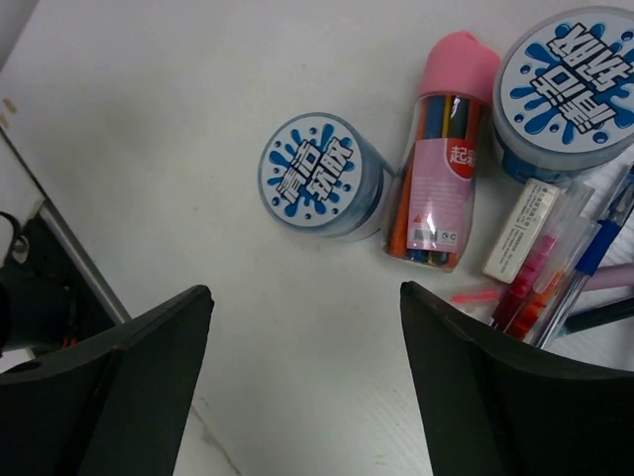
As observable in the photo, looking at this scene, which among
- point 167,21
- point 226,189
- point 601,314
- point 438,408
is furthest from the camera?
point 167,21

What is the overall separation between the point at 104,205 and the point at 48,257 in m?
0.087

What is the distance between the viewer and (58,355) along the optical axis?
0.084 metres

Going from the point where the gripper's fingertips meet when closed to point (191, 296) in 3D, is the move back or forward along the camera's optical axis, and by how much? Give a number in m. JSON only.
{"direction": "back", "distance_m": 0.021}

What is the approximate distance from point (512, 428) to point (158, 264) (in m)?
0.322

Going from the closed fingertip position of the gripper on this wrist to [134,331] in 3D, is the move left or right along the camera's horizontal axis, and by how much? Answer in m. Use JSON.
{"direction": "left", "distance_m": 0.040}

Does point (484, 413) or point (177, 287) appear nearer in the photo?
point (484, 413)

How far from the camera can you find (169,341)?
107mm

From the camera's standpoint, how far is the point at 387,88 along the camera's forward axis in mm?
263

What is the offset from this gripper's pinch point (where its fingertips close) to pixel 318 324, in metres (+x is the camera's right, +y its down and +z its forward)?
(0.005, 0.039, 0.125)

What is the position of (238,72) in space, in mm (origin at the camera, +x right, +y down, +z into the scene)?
(-65, -135, 314)

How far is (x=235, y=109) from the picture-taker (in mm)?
313

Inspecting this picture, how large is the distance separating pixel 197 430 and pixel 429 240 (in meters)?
0.237

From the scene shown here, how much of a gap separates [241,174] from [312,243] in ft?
0.272

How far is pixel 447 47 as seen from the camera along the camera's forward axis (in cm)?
20.8

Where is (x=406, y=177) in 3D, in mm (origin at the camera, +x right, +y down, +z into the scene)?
(48, -35, 217)

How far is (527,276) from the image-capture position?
20.6cm

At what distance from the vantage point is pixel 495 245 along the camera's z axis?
208mm

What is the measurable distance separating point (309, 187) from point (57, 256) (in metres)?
0.311

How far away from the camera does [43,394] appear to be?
5.9 centimetres

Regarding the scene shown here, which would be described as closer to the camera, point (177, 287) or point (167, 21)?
point (177, 287)

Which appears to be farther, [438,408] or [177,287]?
[177,287]

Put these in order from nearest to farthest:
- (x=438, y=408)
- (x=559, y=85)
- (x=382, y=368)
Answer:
(x=438, y=408) < (x=559, y=85) < (x=382, y=368)

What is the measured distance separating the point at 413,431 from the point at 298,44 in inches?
11.10

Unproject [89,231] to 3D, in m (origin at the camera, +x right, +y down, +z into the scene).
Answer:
(-0.221, -0.009, 0.375)

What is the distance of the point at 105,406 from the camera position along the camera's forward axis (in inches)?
2.98

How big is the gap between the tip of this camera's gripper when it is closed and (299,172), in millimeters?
82
